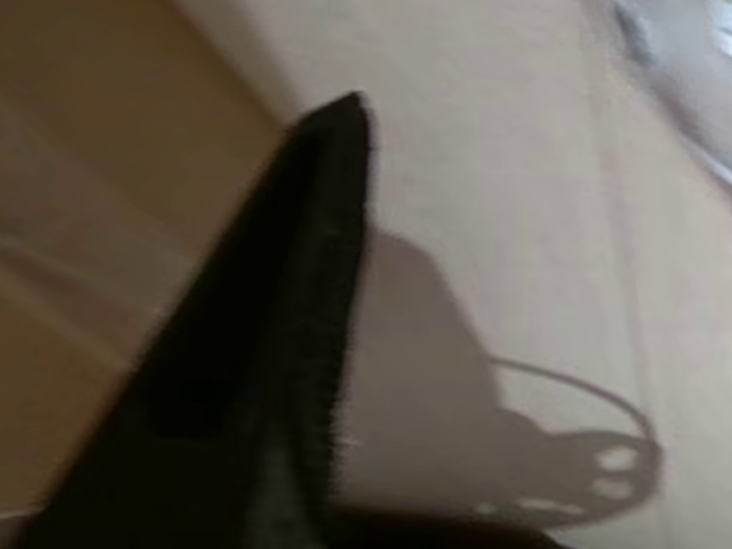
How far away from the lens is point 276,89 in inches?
15.83

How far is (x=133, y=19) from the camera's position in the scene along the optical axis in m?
0.357

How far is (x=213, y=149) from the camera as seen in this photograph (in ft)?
1.255

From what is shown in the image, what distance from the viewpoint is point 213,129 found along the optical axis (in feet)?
1.262

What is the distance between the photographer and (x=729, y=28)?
13.09 inches
